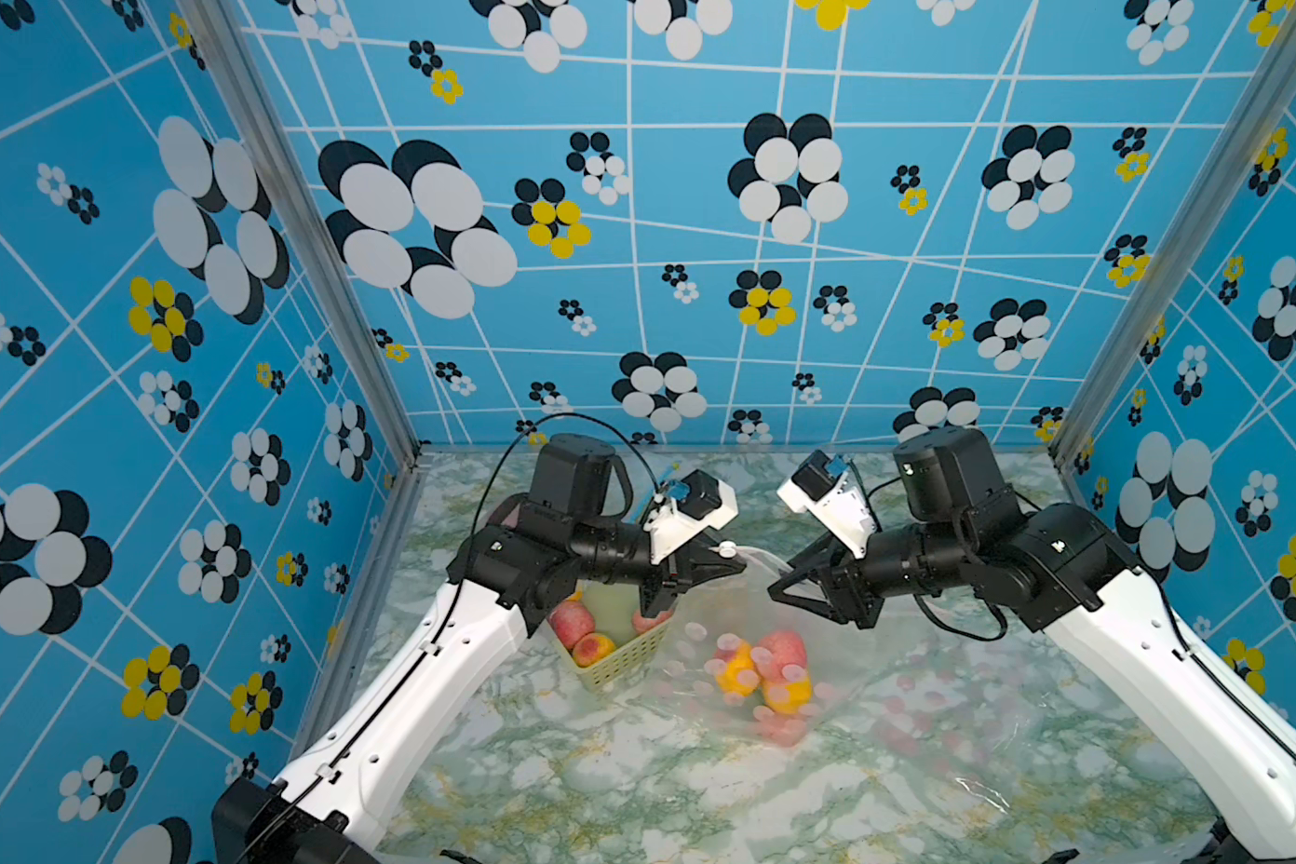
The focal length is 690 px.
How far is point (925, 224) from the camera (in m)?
0.957
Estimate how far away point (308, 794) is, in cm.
41.1
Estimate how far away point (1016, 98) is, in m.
0.831
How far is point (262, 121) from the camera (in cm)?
81.4
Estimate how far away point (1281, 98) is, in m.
0.789
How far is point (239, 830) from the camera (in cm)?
39.8
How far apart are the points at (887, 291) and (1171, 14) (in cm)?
42.5
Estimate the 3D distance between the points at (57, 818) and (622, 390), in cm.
86.8
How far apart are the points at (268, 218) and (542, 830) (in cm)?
84.2
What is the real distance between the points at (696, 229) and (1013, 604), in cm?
70.7
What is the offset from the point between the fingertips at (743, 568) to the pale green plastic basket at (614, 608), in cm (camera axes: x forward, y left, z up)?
32.4, 16.4, -8.6
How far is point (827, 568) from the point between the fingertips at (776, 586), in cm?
9.1
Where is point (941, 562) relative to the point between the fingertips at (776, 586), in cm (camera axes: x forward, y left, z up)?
-11.8, -11.7, 3.1
